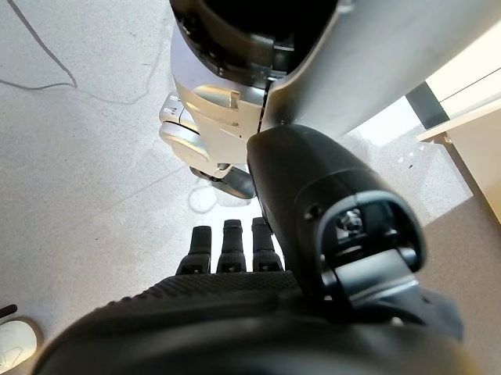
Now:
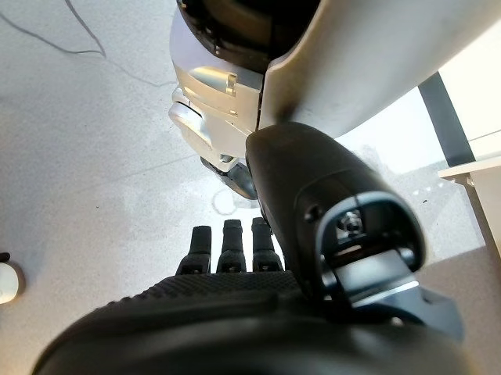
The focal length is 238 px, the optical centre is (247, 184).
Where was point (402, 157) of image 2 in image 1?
[382, 129]
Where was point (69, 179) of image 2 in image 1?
[61, 217]
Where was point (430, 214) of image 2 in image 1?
[418, 177]
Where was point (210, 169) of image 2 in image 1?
[201, 178]
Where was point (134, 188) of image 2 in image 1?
[129, 212]
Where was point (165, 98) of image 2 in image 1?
[141, 116]
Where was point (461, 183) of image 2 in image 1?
[440, 143]
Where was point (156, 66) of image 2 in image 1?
[126, 86]
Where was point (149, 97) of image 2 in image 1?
[125, 118]
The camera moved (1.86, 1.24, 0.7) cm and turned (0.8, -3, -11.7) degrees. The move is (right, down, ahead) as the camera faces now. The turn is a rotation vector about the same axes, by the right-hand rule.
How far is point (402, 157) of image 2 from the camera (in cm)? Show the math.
Match in image 1: (382, 129)
Lens distortion: small
Corrected for the turn = (382, 129) rotated by (-0.8, 3, 11.7) degrees = (407, 161)
Parallax in x = 407 - 402 = 5 px, too small to triangulate
Depth by eye ≈ 79.5 cm
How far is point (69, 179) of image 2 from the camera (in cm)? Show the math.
Match in image 1: (61, 217)
Lens distortion: small
Corrected for the turn = (61, 217) rotated by (-0.8, 3, 11.7) degrees = (77, 183)
Parallax in x = 77 - 69 = 8 px, too small to triangulate
Depth by eye ≈ 73.2 cm
